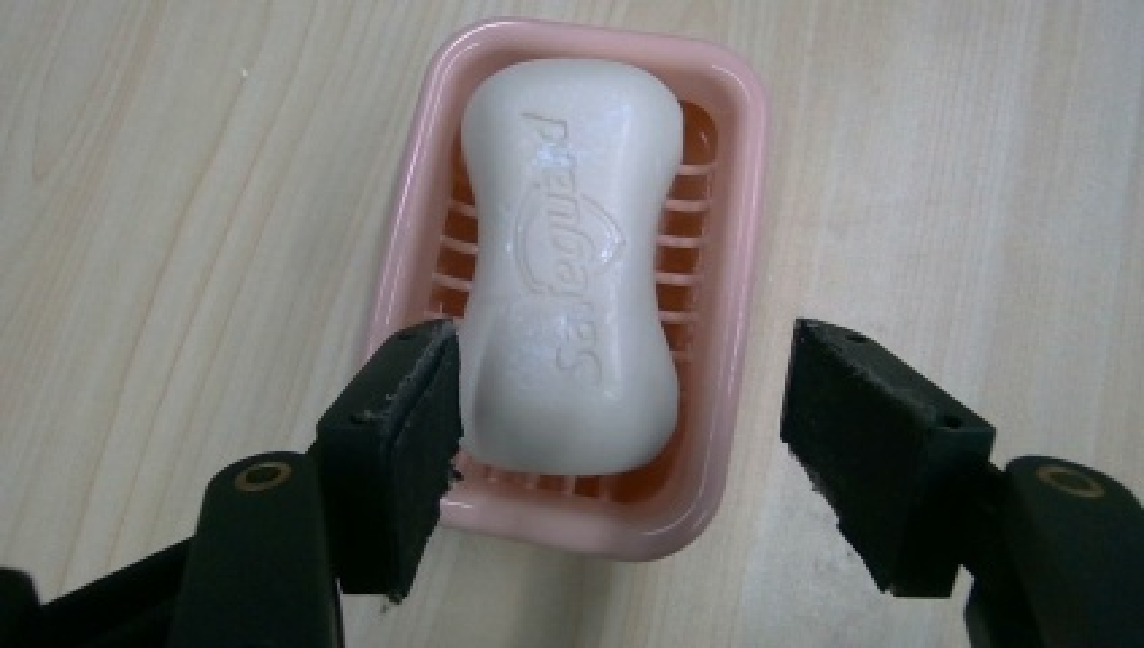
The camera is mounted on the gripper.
1. When the soap bar is moved to the pink soap dish at (630, 517), is the motion up or down in the image?
down
2. For grasp planning: is the width of the soap bar more than 0.6 inches? Yes or no?
yes
